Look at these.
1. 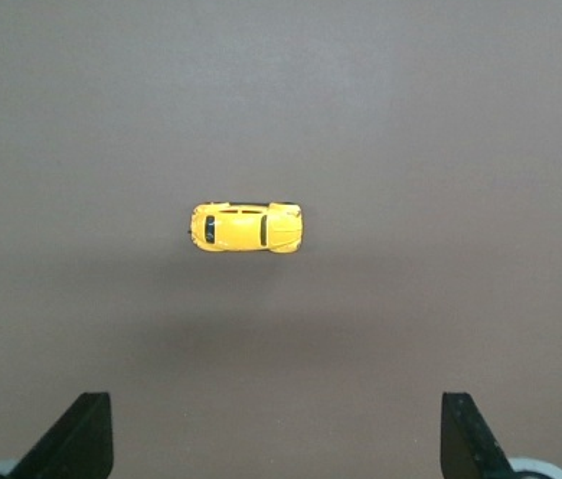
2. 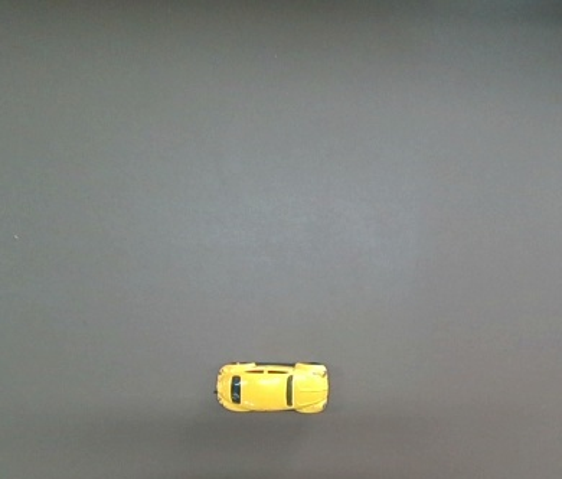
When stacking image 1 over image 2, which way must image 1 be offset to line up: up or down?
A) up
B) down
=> B) down
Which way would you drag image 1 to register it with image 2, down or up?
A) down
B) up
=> A) down
